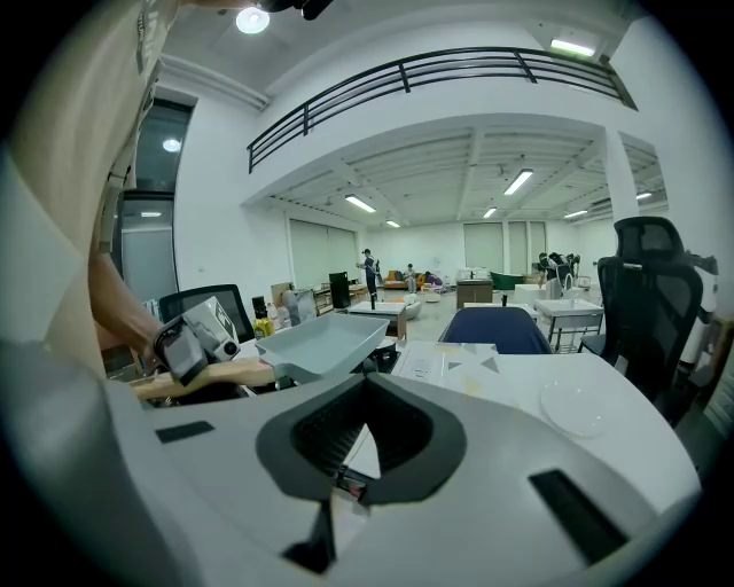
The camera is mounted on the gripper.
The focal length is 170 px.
Operator: Is the surface at column 427, row 299 nearer to the camera than the surface at column 415, row 326, or the other way round?
Robot: The surface at column 415, row 326
Operator: Taking depth into account, what's the distance between the surface at column 295, row 249 and the surface at column 487, row 178?
Robot: 15 ft
Operator: Which one is deeper in the image, the surface at column 459, row 236 or the surface at column 423, row 182?
Robot: The surface at column 459, row 236
